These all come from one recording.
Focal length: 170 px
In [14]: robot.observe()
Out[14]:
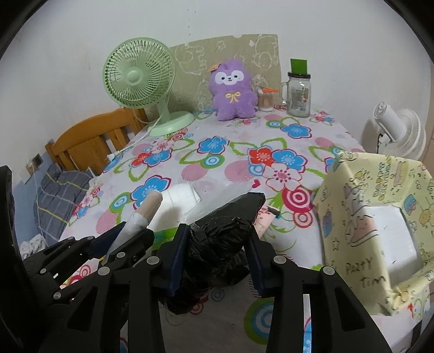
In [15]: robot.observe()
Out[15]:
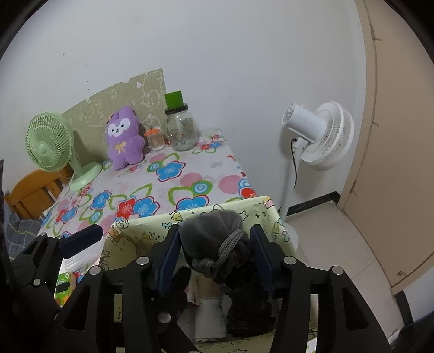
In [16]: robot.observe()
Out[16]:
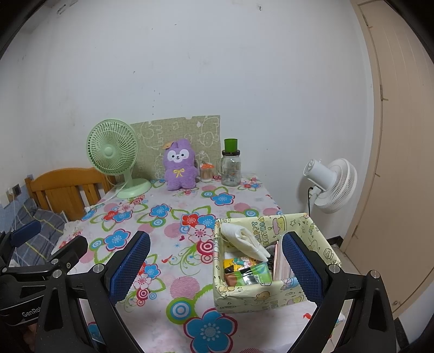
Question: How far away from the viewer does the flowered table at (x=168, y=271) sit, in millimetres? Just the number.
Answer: 315

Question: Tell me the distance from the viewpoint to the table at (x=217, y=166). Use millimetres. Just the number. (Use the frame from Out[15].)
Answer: 426

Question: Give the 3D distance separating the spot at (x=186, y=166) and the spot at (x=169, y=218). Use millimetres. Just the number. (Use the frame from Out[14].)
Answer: 145

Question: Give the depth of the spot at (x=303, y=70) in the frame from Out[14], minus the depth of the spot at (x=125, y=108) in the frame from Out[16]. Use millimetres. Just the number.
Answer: -297

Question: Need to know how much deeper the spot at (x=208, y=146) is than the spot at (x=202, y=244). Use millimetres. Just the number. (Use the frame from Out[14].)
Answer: 286

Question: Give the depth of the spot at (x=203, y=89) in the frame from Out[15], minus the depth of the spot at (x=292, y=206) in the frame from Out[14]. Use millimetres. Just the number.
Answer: 317

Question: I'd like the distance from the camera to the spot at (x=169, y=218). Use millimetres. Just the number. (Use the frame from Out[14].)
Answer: 223

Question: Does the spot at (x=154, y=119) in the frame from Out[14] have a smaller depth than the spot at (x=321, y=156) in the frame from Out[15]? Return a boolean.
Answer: False

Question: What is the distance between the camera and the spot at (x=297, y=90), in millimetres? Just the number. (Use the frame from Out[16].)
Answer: 665

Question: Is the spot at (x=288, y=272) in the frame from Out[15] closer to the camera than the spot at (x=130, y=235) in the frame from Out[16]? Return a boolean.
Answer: True

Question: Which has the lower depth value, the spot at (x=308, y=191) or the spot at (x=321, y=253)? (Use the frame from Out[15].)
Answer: spot at (x=321, y=253)

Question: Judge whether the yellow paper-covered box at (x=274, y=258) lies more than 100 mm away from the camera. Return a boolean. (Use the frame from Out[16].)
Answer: True

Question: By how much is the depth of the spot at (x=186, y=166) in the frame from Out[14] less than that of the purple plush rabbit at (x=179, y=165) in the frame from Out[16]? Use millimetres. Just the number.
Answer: 323

